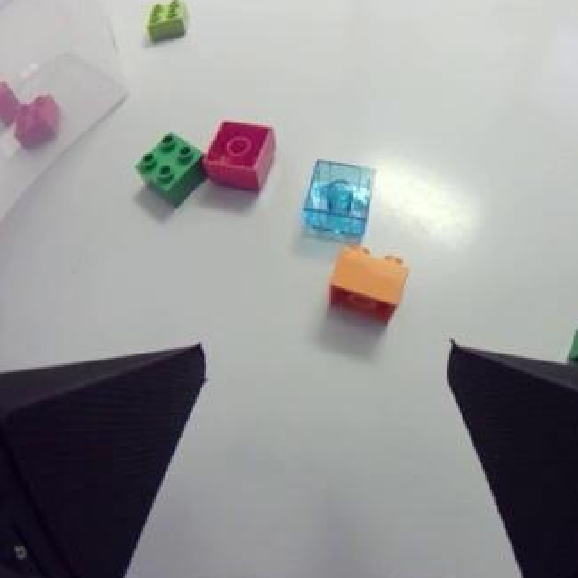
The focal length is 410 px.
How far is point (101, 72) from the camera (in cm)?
23.2
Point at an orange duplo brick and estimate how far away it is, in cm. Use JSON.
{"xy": [367, 280], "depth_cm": 17.5}
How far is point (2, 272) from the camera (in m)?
0.210
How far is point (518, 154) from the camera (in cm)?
24.3
